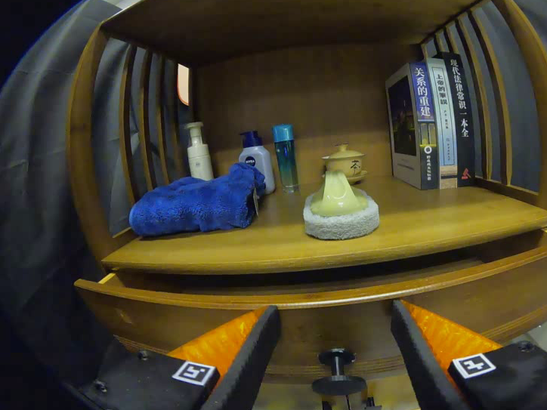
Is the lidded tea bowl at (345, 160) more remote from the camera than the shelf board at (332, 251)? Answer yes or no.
Yes
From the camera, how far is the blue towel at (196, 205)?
0.260 meters
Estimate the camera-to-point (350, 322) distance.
0.128 meters
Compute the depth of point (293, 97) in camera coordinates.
0.451 meters
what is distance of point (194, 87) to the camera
0.466 meters
